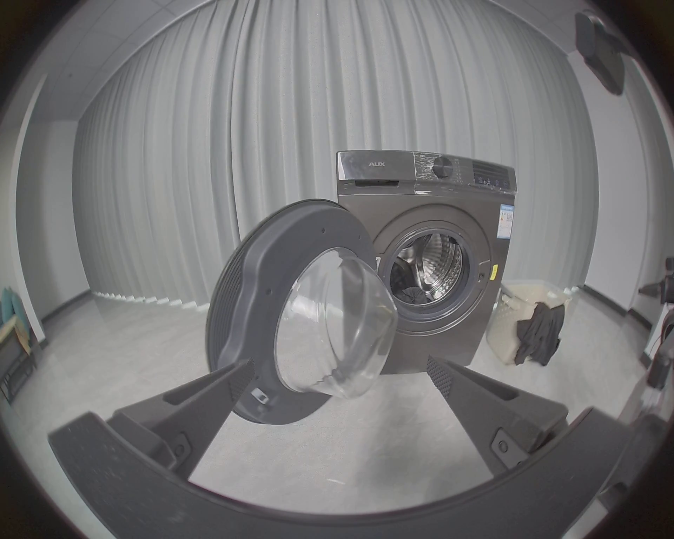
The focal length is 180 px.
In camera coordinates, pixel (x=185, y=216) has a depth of 101.7 cm.
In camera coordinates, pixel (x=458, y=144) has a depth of 83.1 cm.
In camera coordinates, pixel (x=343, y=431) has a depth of 49.1 cm.
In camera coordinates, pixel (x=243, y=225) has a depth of 101.6 cm.
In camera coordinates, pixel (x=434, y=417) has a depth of 49.6 cm.
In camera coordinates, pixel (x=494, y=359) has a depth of 67.7 cm.
